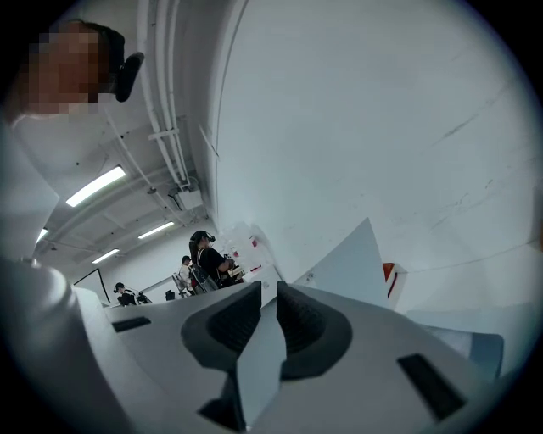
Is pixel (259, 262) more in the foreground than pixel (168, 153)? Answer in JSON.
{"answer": true}

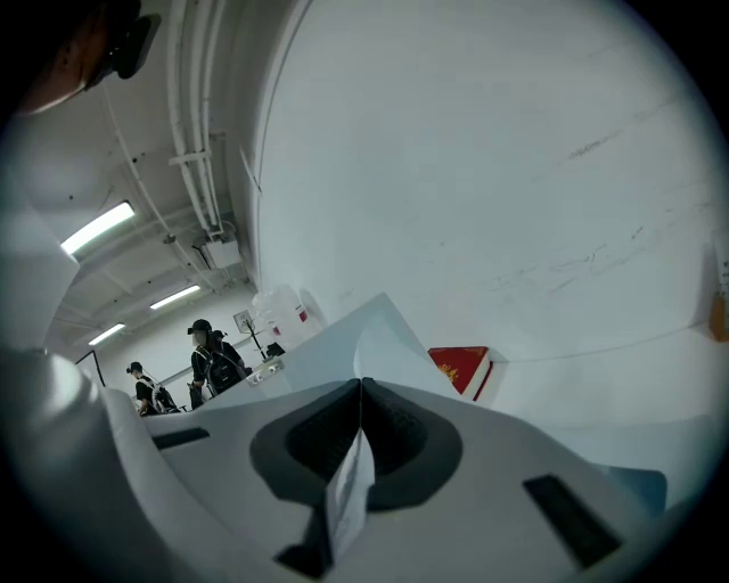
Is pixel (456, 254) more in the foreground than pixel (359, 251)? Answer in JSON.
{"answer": true}

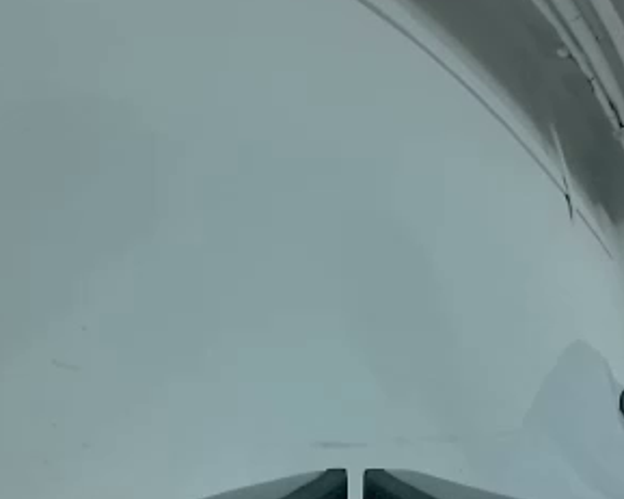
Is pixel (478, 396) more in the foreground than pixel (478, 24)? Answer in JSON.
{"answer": true}

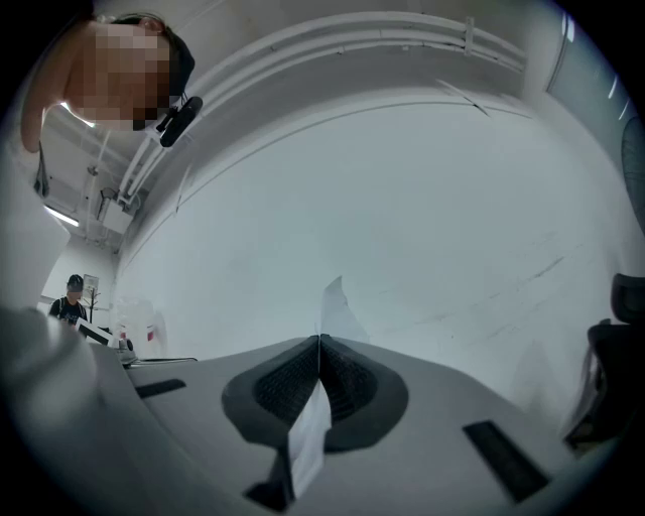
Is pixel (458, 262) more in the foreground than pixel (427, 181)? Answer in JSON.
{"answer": true}

